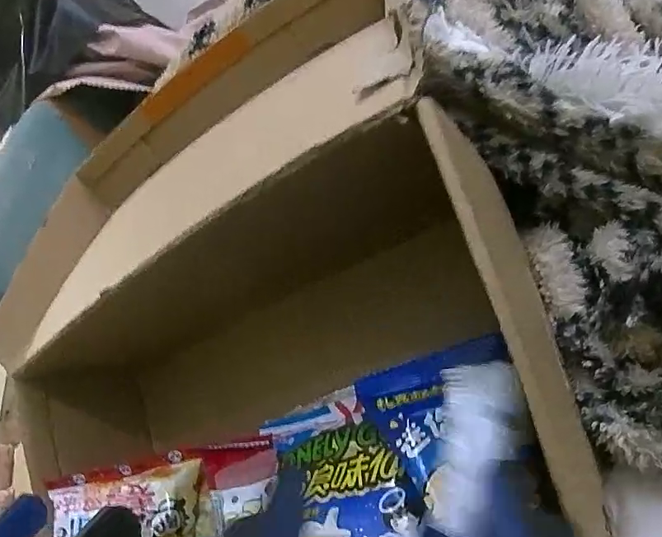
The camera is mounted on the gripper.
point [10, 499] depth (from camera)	177.9 cm.
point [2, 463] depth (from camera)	188.5 cm.
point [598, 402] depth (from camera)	17.6 cm.
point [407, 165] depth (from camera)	18.1 cm.
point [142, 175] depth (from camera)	37.6 cm.
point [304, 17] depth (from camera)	29.6 cm.
